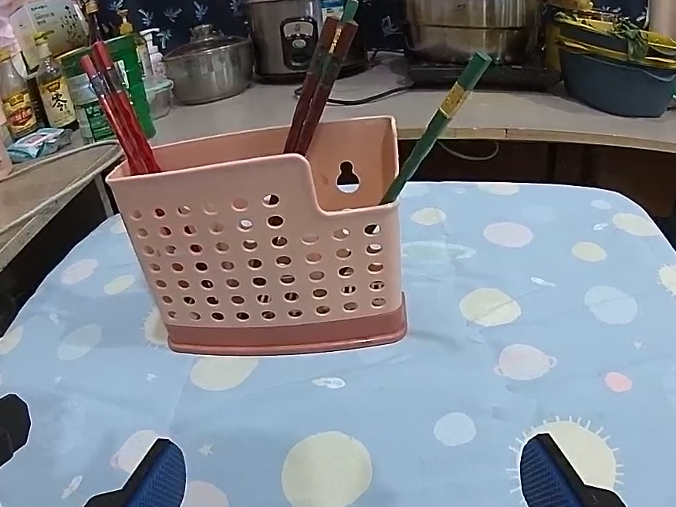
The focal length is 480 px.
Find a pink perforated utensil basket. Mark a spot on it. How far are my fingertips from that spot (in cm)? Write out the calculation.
Where the fingertips would meet: at (358, 450), depth ≈ 12.9 cm
Pink perforated utensil basket: at (263, 251), depth ≈ 29.2 cm
Ahead = object depth - fingertip depth = 29.2 - 12.9 = 16.3 cm
Right of the fingertips ≈ -5.7 cm
Down from the fingertips ≈ -7.8 cm
Straight-line distance = √(ahead² + right² + down²) = √(16.3² + (-5.7)² + (-7.8)²) = 18.9 cm
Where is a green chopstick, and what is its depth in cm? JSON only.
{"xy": [477, 66], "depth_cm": 19.3}
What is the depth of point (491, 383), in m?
0.30
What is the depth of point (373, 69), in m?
0.93
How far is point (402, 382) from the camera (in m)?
0.31
